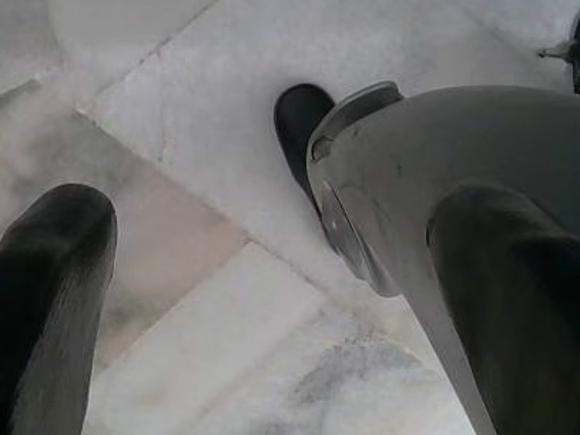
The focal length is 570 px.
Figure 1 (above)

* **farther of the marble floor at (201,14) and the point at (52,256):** the marble floor at (201,14)
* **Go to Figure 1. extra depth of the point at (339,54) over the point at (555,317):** 50.8 centimetres
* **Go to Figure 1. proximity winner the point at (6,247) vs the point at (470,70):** the point at (6,247)
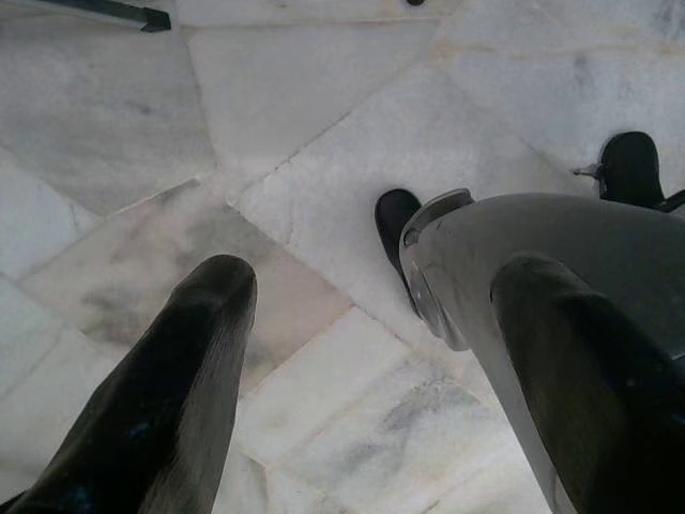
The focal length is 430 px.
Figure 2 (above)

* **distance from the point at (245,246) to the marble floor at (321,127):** 19.3 centimetres
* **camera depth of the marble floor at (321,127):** 57.1 centimetres
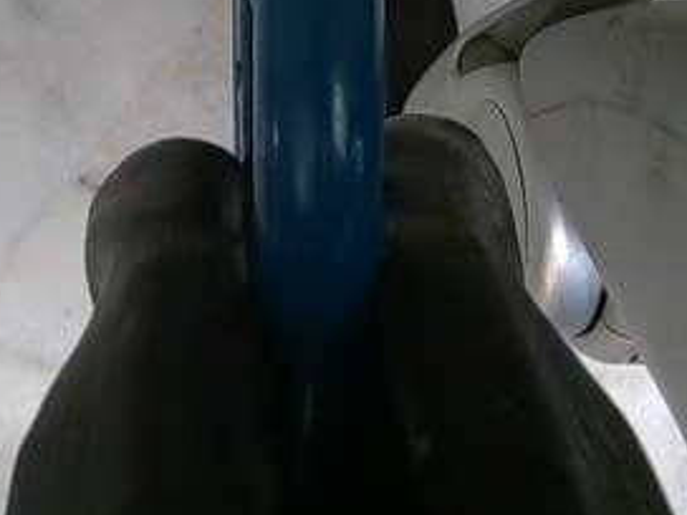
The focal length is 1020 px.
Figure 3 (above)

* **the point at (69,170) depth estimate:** 60.0 centimetres
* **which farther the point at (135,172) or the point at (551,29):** the point at (551,29)
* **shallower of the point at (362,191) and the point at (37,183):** the point at (362,191)
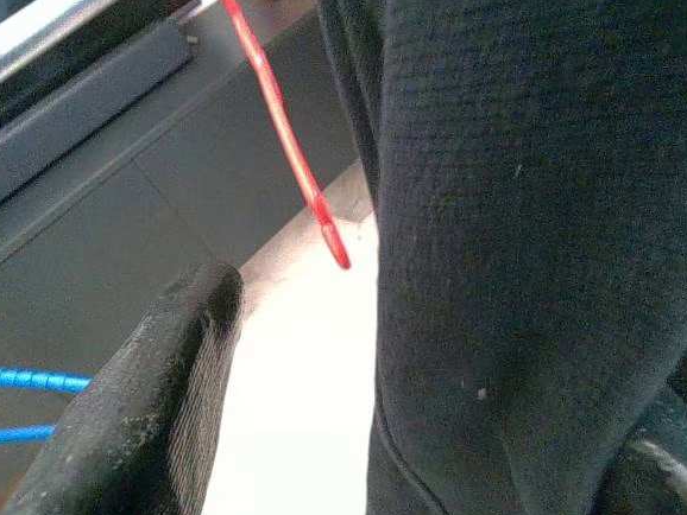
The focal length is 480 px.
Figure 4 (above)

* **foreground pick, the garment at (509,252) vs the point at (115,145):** the garment at (509,252)
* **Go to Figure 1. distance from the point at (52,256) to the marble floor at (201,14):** 53.1 centimetres
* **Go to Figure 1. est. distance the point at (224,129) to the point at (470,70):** 25.7 centimetres
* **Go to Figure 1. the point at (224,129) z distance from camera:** 58.8 centimetres
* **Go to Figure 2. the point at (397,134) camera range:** 57.2 centimetres
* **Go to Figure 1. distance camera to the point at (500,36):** 58.6 centimetres
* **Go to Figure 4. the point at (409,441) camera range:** 9.8 centimetres
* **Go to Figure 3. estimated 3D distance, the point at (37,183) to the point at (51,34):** 9.1 centimetres
